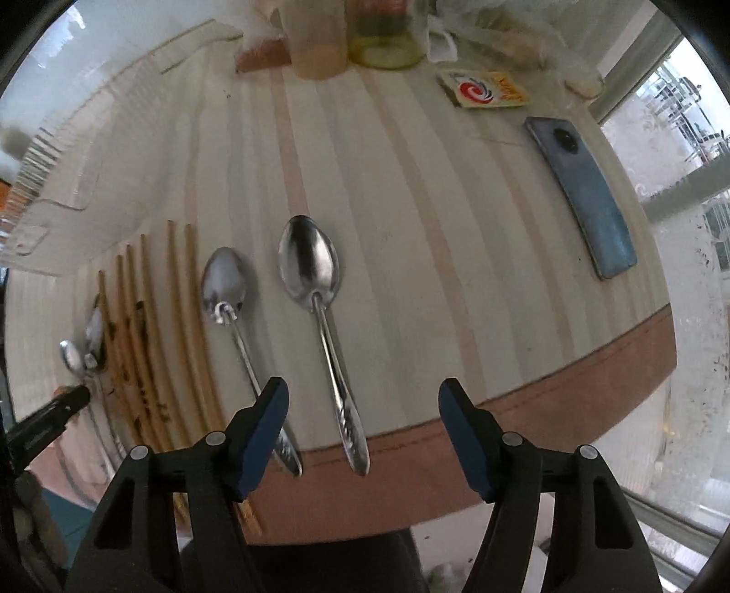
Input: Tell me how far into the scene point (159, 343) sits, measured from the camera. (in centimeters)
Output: 15.6
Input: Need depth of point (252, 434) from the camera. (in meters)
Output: 0.072
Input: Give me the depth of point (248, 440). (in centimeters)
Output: 7.0
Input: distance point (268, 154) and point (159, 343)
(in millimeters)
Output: 150
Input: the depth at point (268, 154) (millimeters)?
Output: 165
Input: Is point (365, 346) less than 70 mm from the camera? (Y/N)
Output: N.
